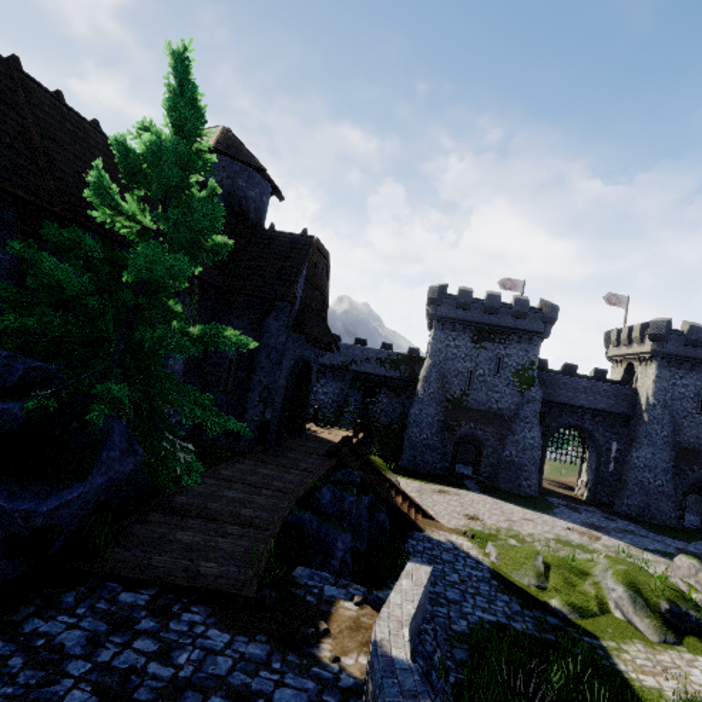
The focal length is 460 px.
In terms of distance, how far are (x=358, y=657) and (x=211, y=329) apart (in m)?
5.79

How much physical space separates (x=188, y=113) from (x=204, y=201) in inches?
76.7

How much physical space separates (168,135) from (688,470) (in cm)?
4642

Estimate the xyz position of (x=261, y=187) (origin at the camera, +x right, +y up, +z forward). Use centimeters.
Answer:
(-413, 767, 2106)

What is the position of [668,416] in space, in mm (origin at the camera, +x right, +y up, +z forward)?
(27548, -5610, 38530)

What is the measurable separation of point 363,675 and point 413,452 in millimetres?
35810

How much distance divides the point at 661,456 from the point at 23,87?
4618 centimetres

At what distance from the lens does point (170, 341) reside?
7654mm

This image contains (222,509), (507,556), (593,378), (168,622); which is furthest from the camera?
(593,378)

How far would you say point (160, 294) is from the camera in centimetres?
993

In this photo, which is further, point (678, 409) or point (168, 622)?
point (678, 409)

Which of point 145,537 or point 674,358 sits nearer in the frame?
point 145,537

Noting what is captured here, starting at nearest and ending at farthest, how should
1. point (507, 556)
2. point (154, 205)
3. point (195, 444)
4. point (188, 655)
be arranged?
point (188, 655), point (154, 205), point (507, 556), point (195, 444)

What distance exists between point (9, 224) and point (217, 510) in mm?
7377

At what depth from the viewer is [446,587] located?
13.6 meters

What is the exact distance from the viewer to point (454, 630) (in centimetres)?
1142

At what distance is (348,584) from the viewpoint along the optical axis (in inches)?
337

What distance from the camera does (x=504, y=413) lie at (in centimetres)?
4102

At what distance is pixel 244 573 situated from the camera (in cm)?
818

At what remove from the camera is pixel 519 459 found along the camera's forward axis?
39872 millimetres

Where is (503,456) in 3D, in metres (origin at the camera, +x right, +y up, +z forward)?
(13.62, -9.27, 40.42)

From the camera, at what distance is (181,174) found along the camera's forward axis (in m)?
8.52

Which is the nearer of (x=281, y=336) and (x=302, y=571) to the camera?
(x=302, y=571)
